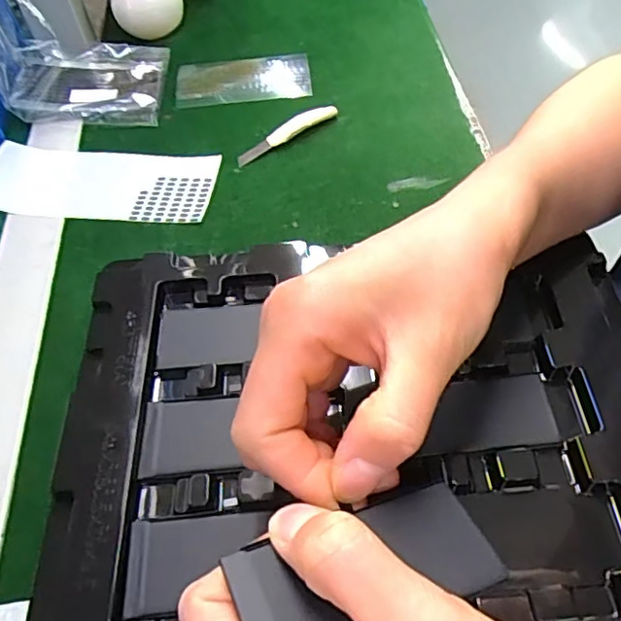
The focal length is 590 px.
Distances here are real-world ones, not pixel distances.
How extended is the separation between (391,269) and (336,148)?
26.1 cm

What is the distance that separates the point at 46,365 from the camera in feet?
1.114

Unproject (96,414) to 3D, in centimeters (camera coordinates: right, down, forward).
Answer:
(-10.0, 4.8, 28.2)

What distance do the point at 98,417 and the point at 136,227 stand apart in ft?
0.507

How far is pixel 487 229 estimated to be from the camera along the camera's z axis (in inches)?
8.19

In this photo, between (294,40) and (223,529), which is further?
(294,40)

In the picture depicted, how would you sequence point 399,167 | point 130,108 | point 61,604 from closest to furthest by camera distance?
point 61,604 < point 399,167 < point 130,108

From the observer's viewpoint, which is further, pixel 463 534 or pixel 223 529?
pixel 223 529

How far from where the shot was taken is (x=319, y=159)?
0.421 m

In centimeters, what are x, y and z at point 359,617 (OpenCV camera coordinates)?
(1.2, 7.5, 14.7)

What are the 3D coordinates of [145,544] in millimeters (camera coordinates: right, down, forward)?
(-68, 96, 250)

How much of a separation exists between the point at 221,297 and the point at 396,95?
0.812ft

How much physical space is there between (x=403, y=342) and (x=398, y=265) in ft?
0.084

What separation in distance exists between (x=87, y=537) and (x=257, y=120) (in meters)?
0.316

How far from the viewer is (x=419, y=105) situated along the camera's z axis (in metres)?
0.453

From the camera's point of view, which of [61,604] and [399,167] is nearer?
[61,604]

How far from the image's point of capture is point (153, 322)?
31.0 centimetres

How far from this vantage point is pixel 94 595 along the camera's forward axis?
0.237m

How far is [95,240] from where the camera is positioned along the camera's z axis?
39.0cm

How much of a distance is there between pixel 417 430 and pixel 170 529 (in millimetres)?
131

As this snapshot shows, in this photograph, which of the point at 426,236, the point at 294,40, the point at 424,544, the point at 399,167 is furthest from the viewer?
the point at 294,40

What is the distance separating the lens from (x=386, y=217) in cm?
38.8

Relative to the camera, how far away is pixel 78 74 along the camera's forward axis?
1.570 feet
